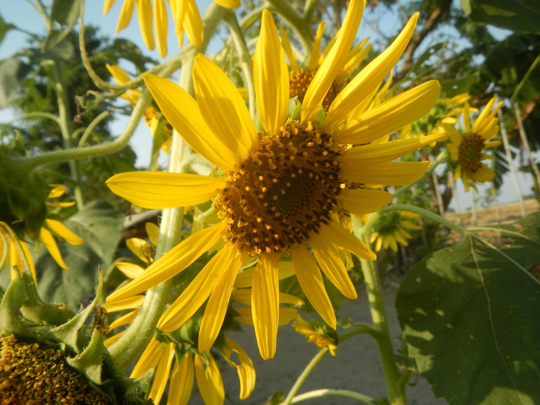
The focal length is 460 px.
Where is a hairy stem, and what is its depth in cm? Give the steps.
Pixel: (243, 57)
Edge pixels: (231, 10), (254, 117)
Size in the image = √((254 - 231)² + (117 - 10)²) = 109 px
Real size ≈ 5.5 cm
Depth = focal length · real size / size in the image = 460 · 5.5 / 109 = 23.2 cm
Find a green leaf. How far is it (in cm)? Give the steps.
Pixel: (83, 255)
Edge pixels: (49, 300), (112, 208)
Size in the image = √((112 - 49)² + (300 - 208)²) = 112 px
Real size ≈ 8.0 cm
Depth = focal length · real size / size in the image = 460 · 8.0 / 112 = 32.9 cm
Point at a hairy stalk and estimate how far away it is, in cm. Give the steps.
Pixel: (66, 130)
Edge pixels: (54, 62), (80, 208)
Size in the image = √((80 - 54)² + (208 - 62)²) = 148 px
Real size ≈ 16.3 cm
Depth = focal length · real size / size in the image = 460 · 16.3 / 148 = 50.7 cm
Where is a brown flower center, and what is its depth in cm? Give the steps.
Pixel: (282, 190)
Edge pixels: (236, 243), (329, 134)
Size in the image = √((329 - 236)² + (243 - 134)²) = 143 px
Real size ≈ 6.3 cm
Depth = focal length · real size / size in the image = 460 · 6.3 / 143 = 20.3 cm
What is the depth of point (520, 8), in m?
0.248
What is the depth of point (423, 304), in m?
0.271
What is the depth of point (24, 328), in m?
0.165
